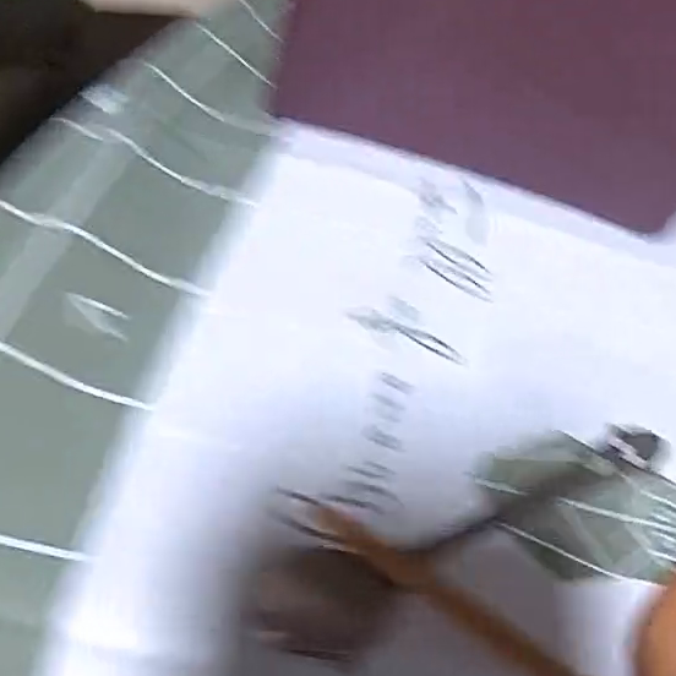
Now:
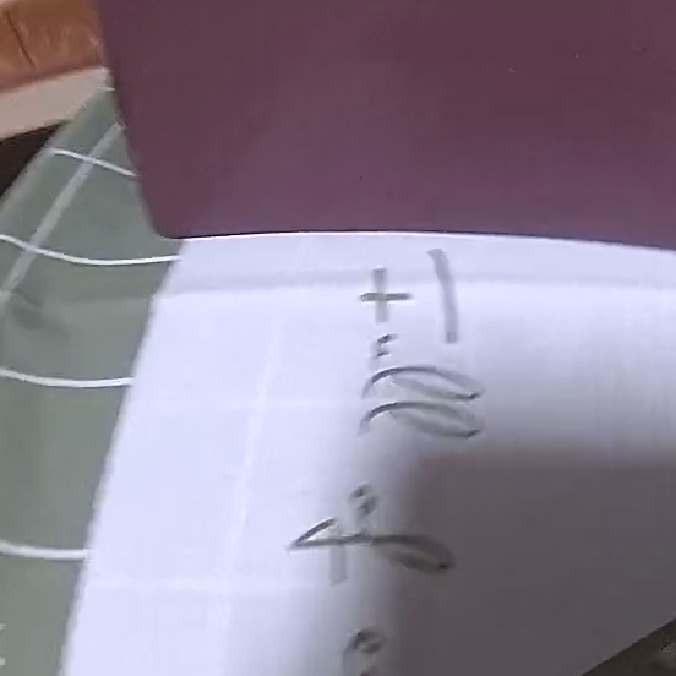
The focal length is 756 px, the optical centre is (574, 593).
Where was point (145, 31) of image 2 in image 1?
out of view
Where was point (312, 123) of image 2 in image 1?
[422, 73]
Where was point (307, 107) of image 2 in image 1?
[423, 61]
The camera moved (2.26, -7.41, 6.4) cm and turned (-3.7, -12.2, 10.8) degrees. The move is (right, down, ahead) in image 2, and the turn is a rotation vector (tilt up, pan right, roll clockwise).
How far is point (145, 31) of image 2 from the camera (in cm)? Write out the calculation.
In image 1: out of view, so can't triangulate
Depth by eye ≈ 12.3 cm
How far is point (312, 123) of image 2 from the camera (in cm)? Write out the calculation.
In image 1: (422, 73)
Lens distortion: too large to triangulate
Depth by eye ≈ 15.7 cm
